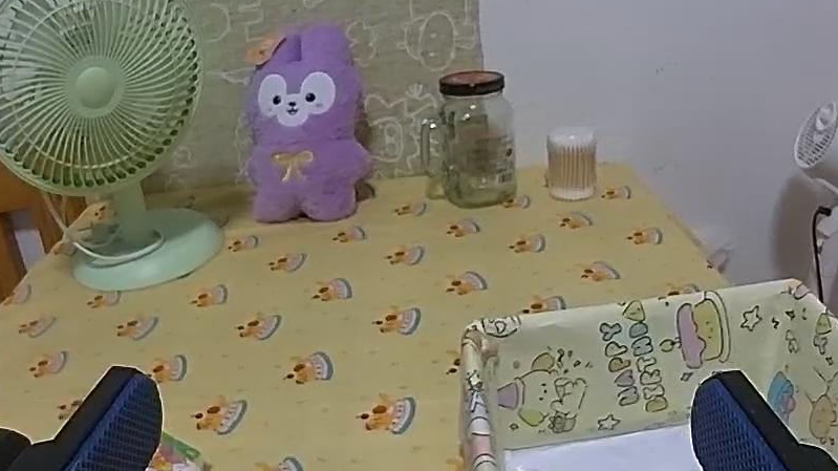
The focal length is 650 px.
object length the purple plush rabbit @ x=310, y=129 (mm): 229
camera-nearest of the green desk fan @ x=95, y=124 and the box @ x=639, y=376: box
object width the purple plush rabbit @ x=310, y=129 (mm): 135
range the green desk fan @ x=95, y=124 to the box @ x=639, y=376 (mm): 464
